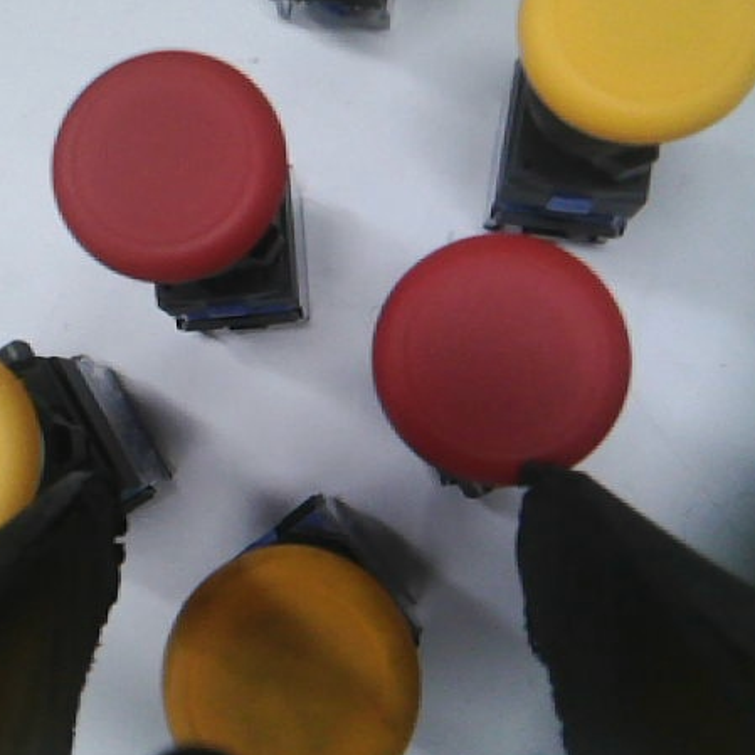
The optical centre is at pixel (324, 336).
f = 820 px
**Question:** Relative to the camera, where is the red button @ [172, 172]? Axes are x forward, y left, z up; units are inches.
**Answer:** [5.1, 0.9, 1.0]

